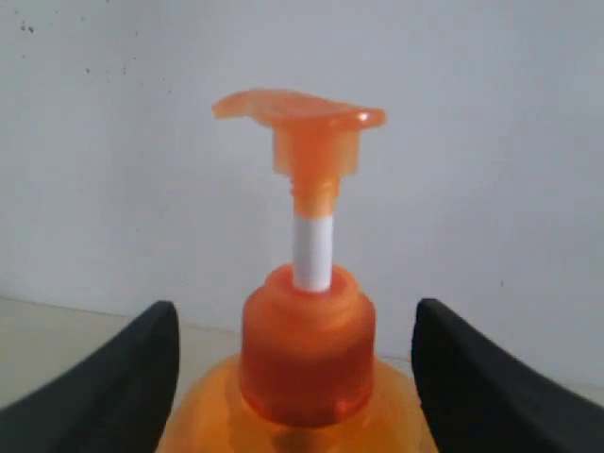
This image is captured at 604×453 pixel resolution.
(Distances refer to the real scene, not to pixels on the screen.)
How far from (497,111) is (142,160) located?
1.115 feet

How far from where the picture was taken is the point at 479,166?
0.406 meters

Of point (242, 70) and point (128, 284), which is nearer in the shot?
point (242, 70)

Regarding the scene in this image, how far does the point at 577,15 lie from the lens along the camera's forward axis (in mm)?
355

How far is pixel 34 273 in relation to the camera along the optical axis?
1.828ft

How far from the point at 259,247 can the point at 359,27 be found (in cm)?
23.1

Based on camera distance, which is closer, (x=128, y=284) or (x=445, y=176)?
(x=445, y=176)

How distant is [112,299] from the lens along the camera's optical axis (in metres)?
0.543

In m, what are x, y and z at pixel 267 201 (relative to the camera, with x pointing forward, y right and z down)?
(0.461, -0.033, -0.006)

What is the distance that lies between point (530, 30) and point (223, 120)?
0.271m

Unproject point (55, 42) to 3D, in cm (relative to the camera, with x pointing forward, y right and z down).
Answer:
(46.2, -24.1, -16.2)

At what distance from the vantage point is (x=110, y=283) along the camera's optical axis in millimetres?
537

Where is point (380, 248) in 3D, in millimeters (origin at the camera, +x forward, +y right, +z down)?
(451, 78, 40)

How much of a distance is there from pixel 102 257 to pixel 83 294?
2.41 inches

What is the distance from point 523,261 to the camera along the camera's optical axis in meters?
0.426

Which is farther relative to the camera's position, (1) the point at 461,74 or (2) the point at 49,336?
(2) the point at 49,336

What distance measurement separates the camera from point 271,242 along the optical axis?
0.475 m

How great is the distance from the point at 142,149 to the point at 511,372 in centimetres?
44.9

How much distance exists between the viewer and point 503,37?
1.213ft

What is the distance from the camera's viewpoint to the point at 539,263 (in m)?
0.424

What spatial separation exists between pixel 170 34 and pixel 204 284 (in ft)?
0.842
